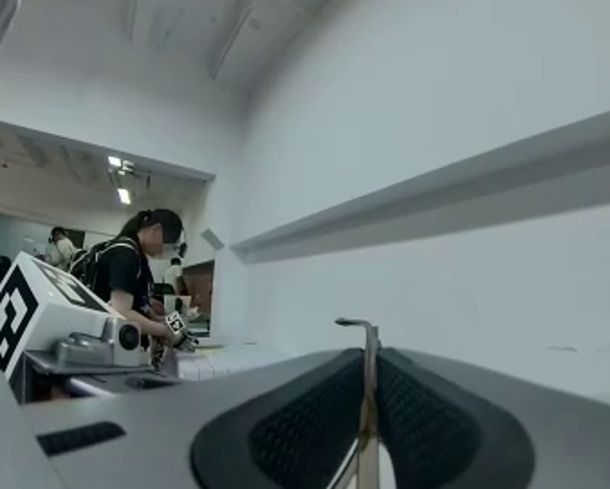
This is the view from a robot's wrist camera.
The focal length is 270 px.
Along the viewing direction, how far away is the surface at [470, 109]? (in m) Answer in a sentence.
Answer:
The surface at [470, 109] has a depth from the camera of 0.552 metres.
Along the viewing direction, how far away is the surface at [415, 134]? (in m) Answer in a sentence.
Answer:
The surface at [415, 134] has a depth from the camera of 0.707 metres.
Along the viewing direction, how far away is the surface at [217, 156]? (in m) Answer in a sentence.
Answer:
The surface at [217, 156] has a depth from the camera of 2.252 metres.
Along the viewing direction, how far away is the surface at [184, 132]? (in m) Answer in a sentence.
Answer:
The surface at [184, 132] has a depth from the camera of 2.118 metres.
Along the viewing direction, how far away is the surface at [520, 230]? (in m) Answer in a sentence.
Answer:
The surface at [520, 230] has a depth from the camera of 0.563 metres.
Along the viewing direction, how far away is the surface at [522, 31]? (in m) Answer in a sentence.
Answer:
The surface at [522, 31] has a depth from the camera of 0.414 metres.
